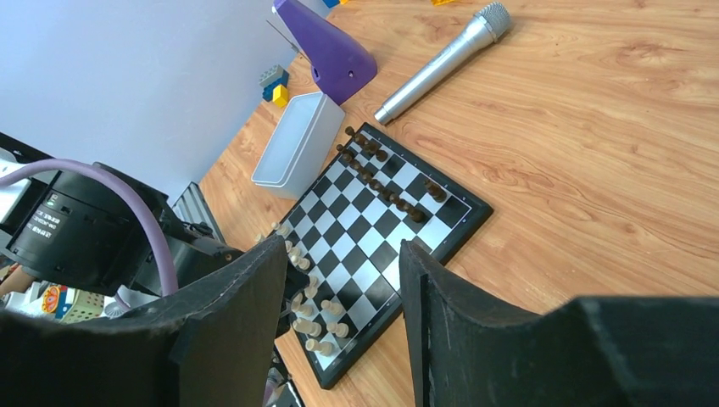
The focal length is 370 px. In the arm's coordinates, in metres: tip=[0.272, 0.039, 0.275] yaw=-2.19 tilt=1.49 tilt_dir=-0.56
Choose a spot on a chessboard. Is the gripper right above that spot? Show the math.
Chessboard: pixel (348, 228)
Spot straight below the gripper: (513, 356)
Gap right in the picture ≈ -0.181 m
Gap up in the picture ≈ 0.187 m
Picture right, in the arm's axes = (cos(yaw), sin(yaw)) = (cos(-2.19), sin(-2.19)) = (-0.580, -0.814)
Picture up, in the arm's axes = (-sin(yaw), cos(yaw)) = (0.814, -0.580)
Move = gap right × picture right + gap up × picture up = -0.181 × (-0.580, -0.814) + 0.187 × (0.814, -0.580) = (0.257, 0.039) m
Goal = tip + move = (0.272, 0.039) + (0.257, 0.039) = (0.529, 0.078) m
Distance to move = √(0.257² + 0.039²) = 0.260 m
Lined up (within 0.02 m)? 0.260 ≥ 0.02, so no
